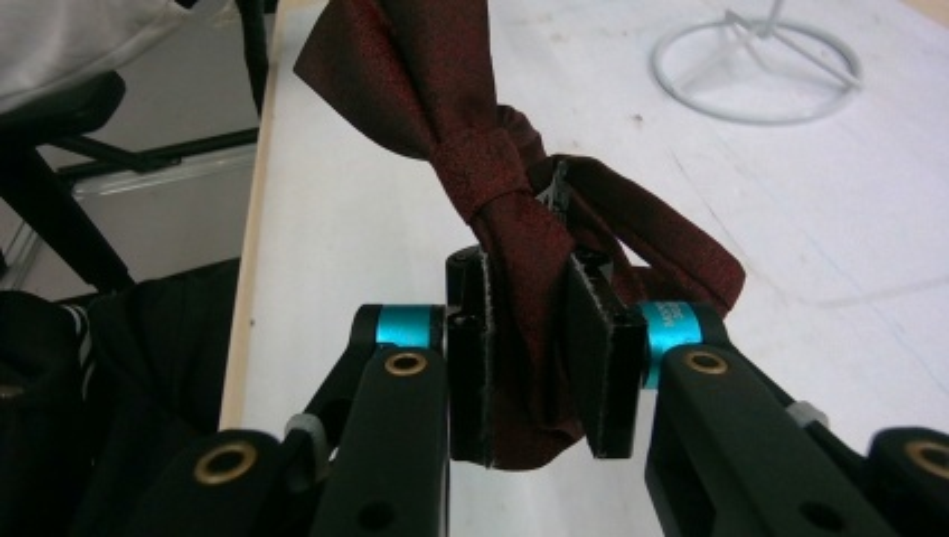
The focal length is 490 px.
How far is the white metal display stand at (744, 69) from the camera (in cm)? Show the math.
True size ≈ 13.8 cm
Opposite edges: (662, 85), (851, 49)
Apparent size = √((851 - 662)² + (85 - 49)²) = 192 px
Distance from the camera = focal length × true size / apparent size = 490 × 13.8 / 192 = 35.2 cm
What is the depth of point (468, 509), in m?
0.194
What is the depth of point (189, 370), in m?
0.408
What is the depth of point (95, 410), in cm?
36.8
